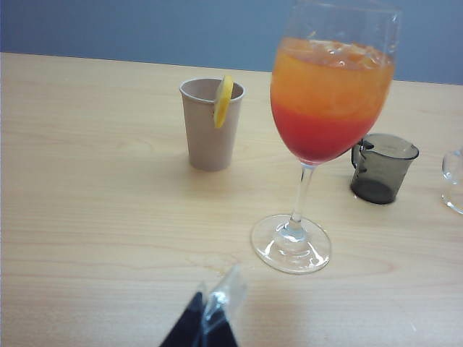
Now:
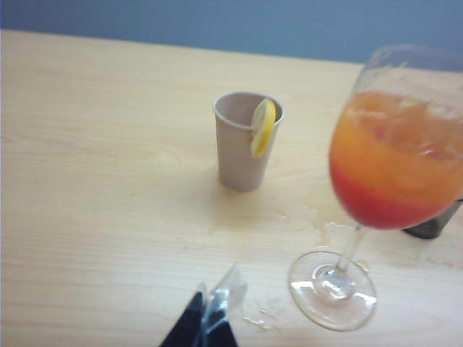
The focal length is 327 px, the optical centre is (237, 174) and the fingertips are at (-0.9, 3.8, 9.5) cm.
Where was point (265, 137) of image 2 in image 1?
[224, 104]
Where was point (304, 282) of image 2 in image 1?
[265, 237]
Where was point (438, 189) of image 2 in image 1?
[364, 102]
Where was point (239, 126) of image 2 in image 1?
[203, 100]
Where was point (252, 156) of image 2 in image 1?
[215, 126]
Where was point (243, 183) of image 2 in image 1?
[211, 161]
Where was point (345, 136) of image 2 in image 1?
[280, 67]
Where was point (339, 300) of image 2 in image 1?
[297, 249]
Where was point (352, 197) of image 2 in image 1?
[292, 128]
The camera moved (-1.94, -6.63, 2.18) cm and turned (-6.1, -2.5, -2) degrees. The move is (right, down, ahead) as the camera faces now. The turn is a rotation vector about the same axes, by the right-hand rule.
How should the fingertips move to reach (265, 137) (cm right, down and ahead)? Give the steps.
In image 1: (224, 104)
Lens distortion: small
With the camera's turn undone = (224, 104) rotated by (6.1, 2.5, 2) degrees = (241, 66)
Shift in y = 66 - 137 = -71 px
Pixels from centre = 66 - 174 = -108 px
Depth = (focal length * move down - pixels from centre * move ahead) / shift = (327 * (-6.63) - (-108) * 2.18) / (-71) = (-2168.01 - (-235.44)) / (-71) = -1932.57 / (-71) = 27.2 cm
Right of the camera = (x - centre x) * depth / focal length = (265 - 237) * 27.2 / 327 = 2.3 cm
Down from the camera = (y - centre y) * depth / focal length = (137 - 174) * 27.2 / 327 = -3.1 cm
Offset = (right, down, depth) - fingertips = (2.3, -3.1, 27.2) - (-0.9, 3.8, 9.5) = (3.2, -6.9, 17.7) cm
Would closing now pinch that exact spot? no
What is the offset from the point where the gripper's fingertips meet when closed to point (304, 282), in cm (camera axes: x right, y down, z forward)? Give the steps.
In image 1: (265, 237)
Lens distortion: small
With the camera's turn undone = (265, 237) rotated by (6.1, 2.5, 2) degrees = (277, 203)
Shift in y = 203 - 282 = -79 px
Pixels from centre = 203 - 174 = 29 px
Depth = (focal length * move down - pixels from centre * move ahead) / shift = (327 * (-6.63) - 29 * 2.18) / (-79) = (-2168.01 - 63.22) / (-79) = -2231.23 / (-79) = 28.2 cm
Right of the camera = (x - centre x) * depth / focal length = (304 - 237) * 28.2 / 327 = 5.8 cm
Down from the camera = (y - centre y) * depth / focal length = (282 - 174) * 28.2 / 327 = 9.3 cm
Offset = (right, down, depth) - fingertips = (5.8, 9.3, 28.2) - (-0.9, 3.8, 9.5) = (6.7, 5.5, 18.7) cm
Would closing now pinch that exact spot? no
